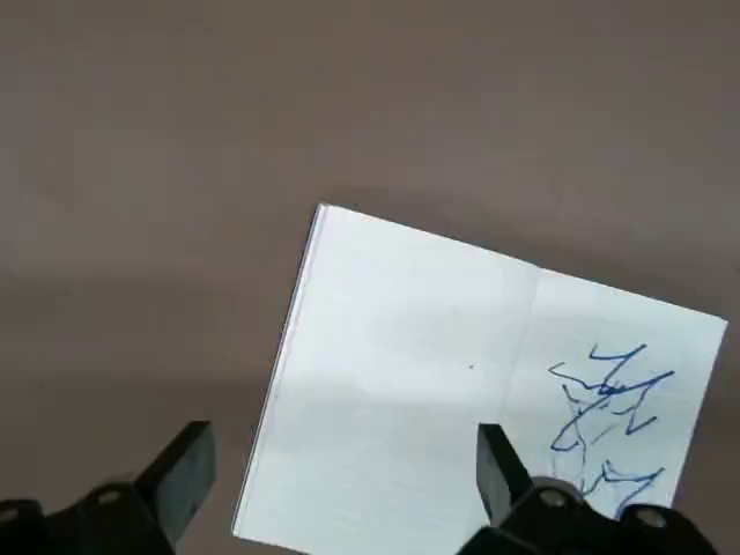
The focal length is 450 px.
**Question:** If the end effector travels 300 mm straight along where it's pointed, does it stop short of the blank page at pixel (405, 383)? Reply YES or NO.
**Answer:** NO

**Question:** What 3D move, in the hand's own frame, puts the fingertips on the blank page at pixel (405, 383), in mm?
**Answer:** 27 mm right, 25 mm down, 117 mm forward

